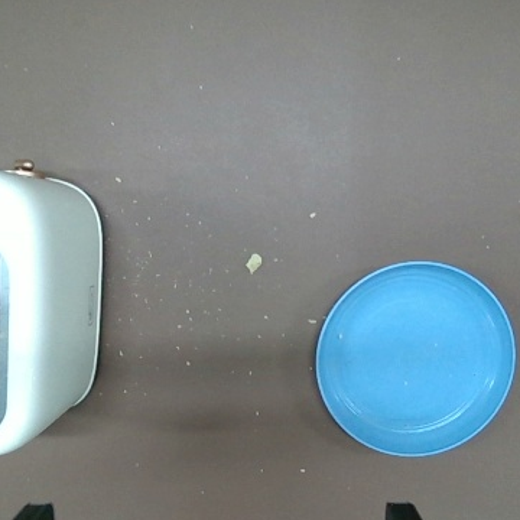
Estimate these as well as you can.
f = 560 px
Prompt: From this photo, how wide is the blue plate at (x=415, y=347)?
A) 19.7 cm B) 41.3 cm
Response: A

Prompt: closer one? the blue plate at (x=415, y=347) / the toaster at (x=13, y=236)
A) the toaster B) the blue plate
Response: A

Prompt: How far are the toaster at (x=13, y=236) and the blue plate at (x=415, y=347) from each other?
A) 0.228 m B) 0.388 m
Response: B

